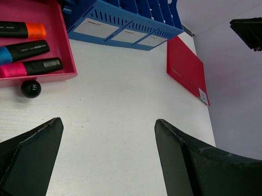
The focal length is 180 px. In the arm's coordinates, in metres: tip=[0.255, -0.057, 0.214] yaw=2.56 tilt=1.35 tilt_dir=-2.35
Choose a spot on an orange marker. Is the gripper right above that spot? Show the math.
Orange marker: pixel (8, 29)
Where the gripper would land: (26, 148)
Gap right in the image ≈ -0.070 m
Gap up in the image ≈ 0.172 m
Image right, in the arm's axes = (cos(yaw), sin(yaw)) = (cos(2.56), sin(2.56)) = (-0.836, 0.549)
Image up, in the arm's axes = (-sin(yaw), cos(yaw)) = (-0.549, -0.836)
Move = gap right × image right + gap up × image up = -0.070 × (-0.836, 0.549) + 0.172 × (-0.549, -0.836) = (-0.036, -0.182) m
Goal = tip + move = (0.255, -0.057) + (-0.036, -0.182) = (0.219, -0.239) m
Length of the move = √((-0.036)² + (-0.182)²) = 0.186 m
Lined up (within 0.02 m)? 0.186 ≥ 0.02, so no
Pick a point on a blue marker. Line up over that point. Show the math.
Blue marker: pixel (15, 52)
Where the gripper would land: (26, 148)
Gap right in the image ≈ -0.052 m
Gap up in the image ≈ 0.138 m
Image right, in the arm's axes = (cos(yaw), sin(yaw)) = (cos(2.56), sin(2.56)) = (-0.836, 0.549)
Image up, in the arm's axes = (-sin(yaw), cos(yaw)) = (-0.549, -0.836)
Move = gap right × image right + gap up × image up = -0.052 × (-0.836, 0.549) + 0.138 × (-0.549, -0.836) = (-0.032, -0.144) m
Goal = tip + move = (0.255, -0.057) + (-0.032, -0.144) = (0.223, -0.201) m
Length of the move = √((-0.032)² + (-0.144)²) = 0.148 m
Lined up before moving (within 0.02 m)? 0.148 ≥ 0.02, so no
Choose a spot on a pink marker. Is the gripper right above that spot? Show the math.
Pink marker: pixel (32, 66)
Where the gripper would land: (26, 148)
Gap right in the image ≈ -0.024 m (measured in the arm's xy plane; from this camera angle, the point appears right of the landing spot)
Gap up in the image ≈ 0.126 m
Image right, in the arm's axes = (cos(yaw), sin(yaw)) = (cos(2.56), sin(2.56)) = (-0.836, 0.549)
Image up, in the arm's axes = (-sin(yaw), cos(yaw)) = (-0.549, -0.836)
Move = gap right × image right + gap up × image up = -0.024 × (-0.836, 0.549) + 0.126 × (-0.549, -0.836) = (-0.049, -0.119) m
Goal = tip + move = (0.255, -0.057) + (-0.049, -0.119) = (0.206, -0.176) m
Length of the move = √((-0.049)² + (-0.119)²) = 0.129 m
Lined up (within 0.02 m)? 0.129 ≥ 0.02, so no
